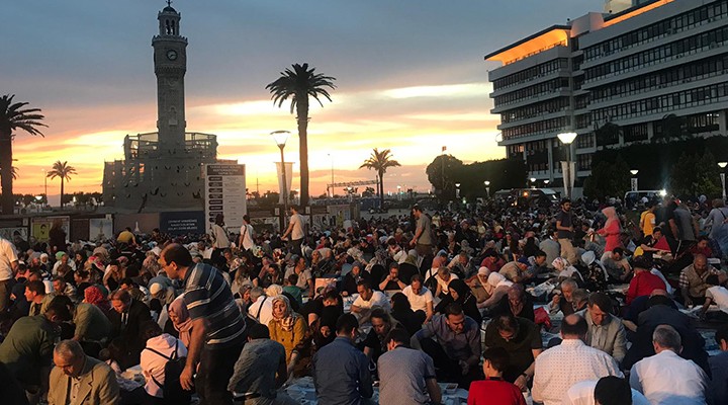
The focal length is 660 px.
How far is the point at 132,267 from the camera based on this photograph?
12.7 metres

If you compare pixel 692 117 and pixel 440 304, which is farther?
pixel 692 117

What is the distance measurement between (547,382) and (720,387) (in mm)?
1492

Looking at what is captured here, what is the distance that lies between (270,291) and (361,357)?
435cm

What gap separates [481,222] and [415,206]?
1077cm

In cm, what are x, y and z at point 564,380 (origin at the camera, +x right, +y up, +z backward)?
(165, -146, -540)

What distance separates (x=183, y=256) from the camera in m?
5.29

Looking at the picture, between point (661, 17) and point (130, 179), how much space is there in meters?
63.7

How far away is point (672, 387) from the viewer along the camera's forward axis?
5.29 metres

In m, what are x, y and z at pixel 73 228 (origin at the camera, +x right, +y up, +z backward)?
(-12.51, -1.11, -28.23)

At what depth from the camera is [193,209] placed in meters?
69.3

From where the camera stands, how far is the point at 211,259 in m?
16.2

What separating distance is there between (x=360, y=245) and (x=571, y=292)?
9654 millimetres

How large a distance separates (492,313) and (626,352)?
2.56 m

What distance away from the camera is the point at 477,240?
73.2 feet

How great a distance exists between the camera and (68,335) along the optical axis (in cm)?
860

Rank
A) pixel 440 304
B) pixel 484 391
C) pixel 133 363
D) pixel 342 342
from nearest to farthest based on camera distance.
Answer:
1. pixel 484 391
2. pixel 342 342
3. pixel 133 363
4. pixel 440 304

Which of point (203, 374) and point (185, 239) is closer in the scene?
point (203, 374)

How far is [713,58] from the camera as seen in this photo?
235 feet

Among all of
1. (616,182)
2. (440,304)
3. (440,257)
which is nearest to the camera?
(440,304)

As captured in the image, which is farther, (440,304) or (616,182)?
(616,182)

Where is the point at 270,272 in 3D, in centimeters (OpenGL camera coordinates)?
(-191, -144, -1343)

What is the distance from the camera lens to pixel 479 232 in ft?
79.3
